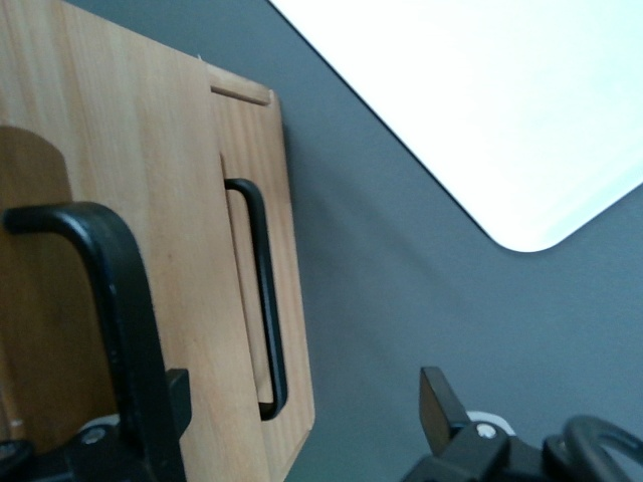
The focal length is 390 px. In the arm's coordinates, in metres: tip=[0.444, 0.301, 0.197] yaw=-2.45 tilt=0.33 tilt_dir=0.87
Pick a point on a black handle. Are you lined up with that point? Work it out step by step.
Black handle: pixel (268, 411)
Spot straight below the gripper: (392, 256)
Offset right in the image ~ -0.062 m
Offset up in the image ~ -0.085 m
Image right, in the arm's axes = (cos(yaw), sin(yaw)) = (cos(-2.45), sin(-2.45)) = (-0.770, -0.638)
Image up, in the arm's axes = (-sin(yaw), cos(yaw)) = (0.638, -0.770)
Move = offset right * image right + offset up * image up = -0.062 * (-0.770, -0.638) + (-0.085) * (0.638, -0.770) = (-0.006, 0.105) m
Target = tip + move = (0.444, 0.301) + (-0.006, 0.105) = (0.438, 0.406) m
Distance to move = sqrt((-0.006)**2 + 0.105**2) = 0.105 m
Lined up (within 0.02 m)? 0.105 >= 0.02, so no
